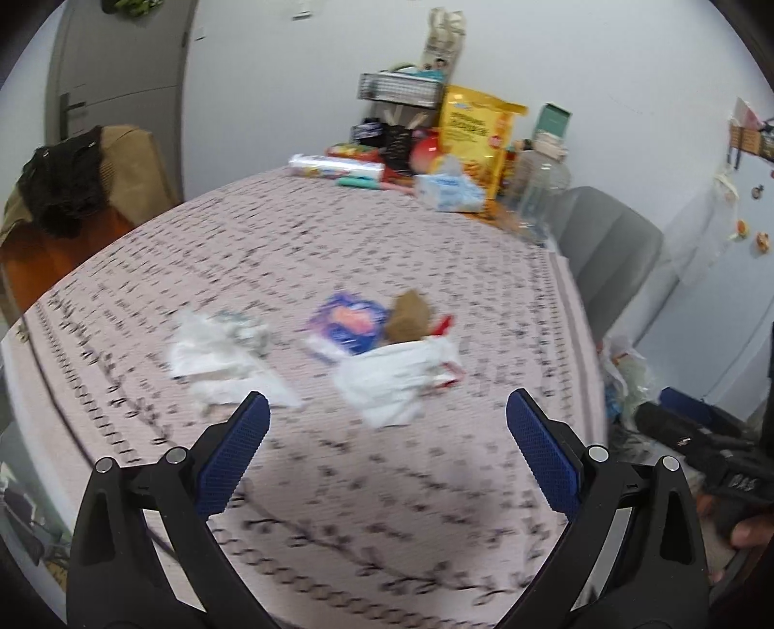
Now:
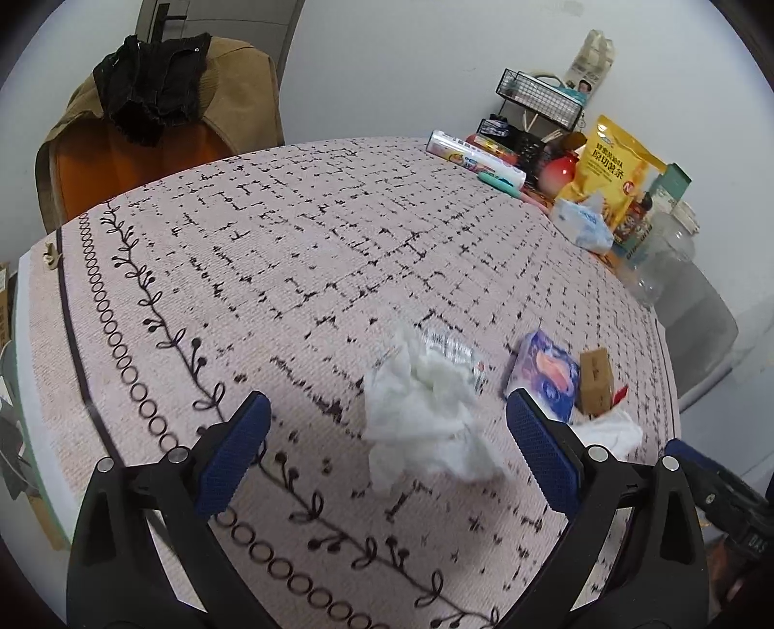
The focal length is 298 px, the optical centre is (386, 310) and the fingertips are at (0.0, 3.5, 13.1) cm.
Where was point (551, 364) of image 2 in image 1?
[353, 315]
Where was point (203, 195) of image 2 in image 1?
[111, 267]
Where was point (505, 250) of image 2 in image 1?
[341, 239]
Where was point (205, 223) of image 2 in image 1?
[112, 287]
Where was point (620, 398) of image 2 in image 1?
[444, 327]
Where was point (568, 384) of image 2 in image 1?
[371, 327]
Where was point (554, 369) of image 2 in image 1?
[355, 318]
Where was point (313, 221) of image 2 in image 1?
[178, 265]
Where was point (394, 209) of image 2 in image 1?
[241, 237]
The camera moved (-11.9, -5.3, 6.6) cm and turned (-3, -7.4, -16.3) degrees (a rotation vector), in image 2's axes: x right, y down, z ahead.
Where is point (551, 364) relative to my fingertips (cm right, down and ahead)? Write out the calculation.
Match in image 1: (353, 315)
Lens distortion: too large to triangulate
Depth: about 19.5 cm
Right of the camera: about 12.3 cm
Down from the camera: about 4.0 cm
From the fingertips = (right, down, depth) - fingertips = (12.3, 4.0, 19.5) - (0.0, 3.5, 13.1) = (12.3, 0.5, 6.4) cm
Between the fingers? no
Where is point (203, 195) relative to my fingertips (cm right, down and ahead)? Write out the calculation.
Match in image 1: (111, 267)
Lens distortion: too large to triangulate
Depth: about 22.9 cm
Right of the camera: about -17.3 cm
Down from the camera: about -10.9 cm
From the fingertips = (right, down, depth) - fingertips = (-17.3, -10.9, 22.9) - (0.0, 3.5, 13.1) = (-17.3, -14.4, 9.8) cm
Between the fingers? no
